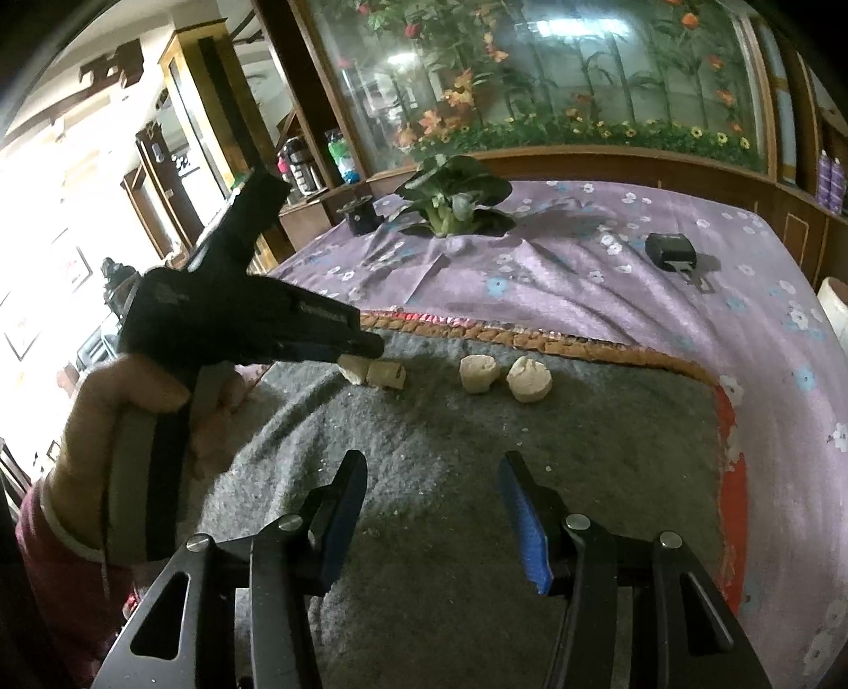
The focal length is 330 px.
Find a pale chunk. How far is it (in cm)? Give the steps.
Pixel: (528, 379)
Edge pixels: (513, 395), (544, 364)
Size in the image = sqrt((544 - 513)^2 + (395 - 364)^2) = 44 px
Real size: about 2.7 cm
Distance from the camera = focal length * real size / size in the image = 330 * 2.7 / 44 = 20.3 cm
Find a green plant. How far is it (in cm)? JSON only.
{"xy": [445, 190], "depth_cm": 36.6}
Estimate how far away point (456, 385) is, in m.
0.22
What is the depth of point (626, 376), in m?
0.18
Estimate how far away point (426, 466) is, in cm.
18.5
